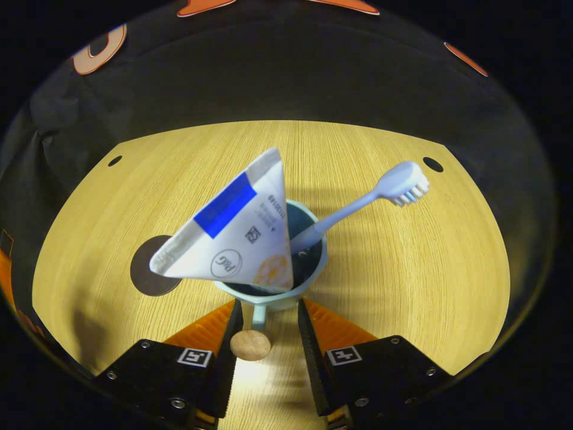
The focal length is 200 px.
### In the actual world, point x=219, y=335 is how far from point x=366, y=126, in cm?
52.8

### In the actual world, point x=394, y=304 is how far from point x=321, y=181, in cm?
21.5

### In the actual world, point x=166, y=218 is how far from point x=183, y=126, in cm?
40.3

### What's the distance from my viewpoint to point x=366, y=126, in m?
0.413

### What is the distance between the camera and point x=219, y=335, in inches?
3.1

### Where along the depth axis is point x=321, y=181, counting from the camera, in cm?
28.2

